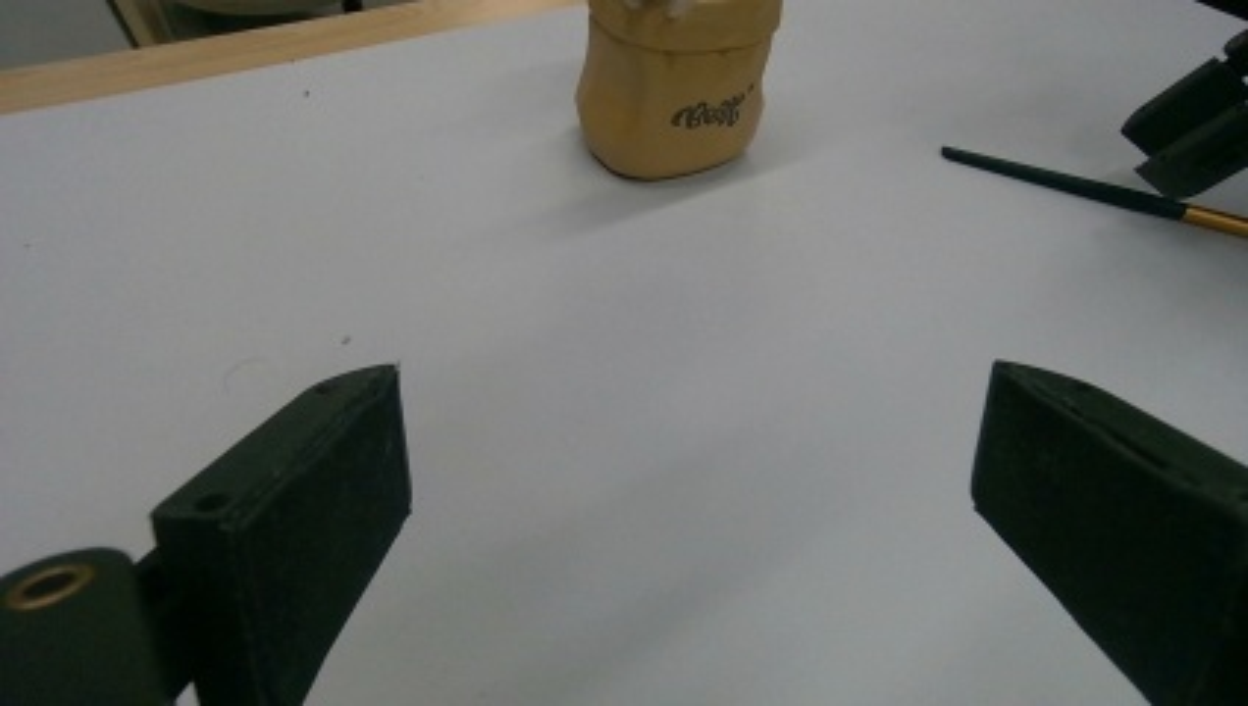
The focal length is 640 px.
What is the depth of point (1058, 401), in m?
0.08
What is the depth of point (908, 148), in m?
0.32
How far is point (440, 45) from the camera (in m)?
0.36
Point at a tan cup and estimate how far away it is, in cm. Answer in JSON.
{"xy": [678, 89], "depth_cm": 25.4}
